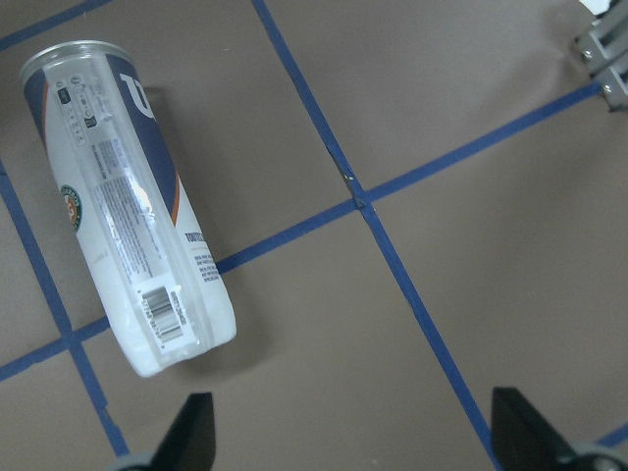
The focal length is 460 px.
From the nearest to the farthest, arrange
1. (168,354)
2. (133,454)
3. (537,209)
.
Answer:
(168,354) < (133,454) < (537,209)

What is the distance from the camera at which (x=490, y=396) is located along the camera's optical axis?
0.33 meters

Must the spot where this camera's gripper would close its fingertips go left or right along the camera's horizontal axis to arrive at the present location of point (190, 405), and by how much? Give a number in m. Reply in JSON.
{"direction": "left", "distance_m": 0.049}

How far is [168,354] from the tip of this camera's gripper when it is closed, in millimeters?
142

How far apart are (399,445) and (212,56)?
328mm

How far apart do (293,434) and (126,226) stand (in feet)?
0.61

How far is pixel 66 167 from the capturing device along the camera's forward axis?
10.86 inches

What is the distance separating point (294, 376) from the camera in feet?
1.09

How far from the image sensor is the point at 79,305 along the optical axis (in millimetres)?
335

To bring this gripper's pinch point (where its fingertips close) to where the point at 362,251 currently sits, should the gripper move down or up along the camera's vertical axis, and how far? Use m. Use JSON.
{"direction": "up", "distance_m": 0.047}

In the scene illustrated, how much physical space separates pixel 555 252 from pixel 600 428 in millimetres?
131

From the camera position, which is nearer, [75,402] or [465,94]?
[75,402]

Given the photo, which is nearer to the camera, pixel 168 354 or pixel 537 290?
pixel 168 354

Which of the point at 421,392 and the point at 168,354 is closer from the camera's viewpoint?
the point at 168,354

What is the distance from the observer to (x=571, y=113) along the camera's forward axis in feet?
1.18

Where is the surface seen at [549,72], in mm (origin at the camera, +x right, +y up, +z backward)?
(188, 132, -364)

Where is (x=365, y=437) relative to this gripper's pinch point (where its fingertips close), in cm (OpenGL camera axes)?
(2.4, -8.6, -16.7)

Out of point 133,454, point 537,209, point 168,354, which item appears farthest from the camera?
point 537,209

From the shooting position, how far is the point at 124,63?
30.4 centimetres

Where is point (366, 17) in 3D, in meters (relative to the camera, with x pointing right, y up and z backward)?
(0.041, 0.178, -0.367)

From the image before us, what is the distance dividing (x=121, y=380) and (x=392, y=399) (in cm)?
19.7

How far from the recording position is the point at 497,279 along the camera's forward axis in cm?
34.3

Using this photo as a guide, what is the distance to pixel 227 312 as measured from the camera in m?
0.28

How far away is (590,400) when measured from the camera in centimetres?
33.3

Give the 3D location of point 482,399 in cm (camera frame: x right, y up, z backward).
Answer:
(12.2, -11.9, -33.2)

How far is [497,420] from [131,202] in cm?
22.5

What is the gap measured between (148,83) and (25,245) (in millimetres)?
154
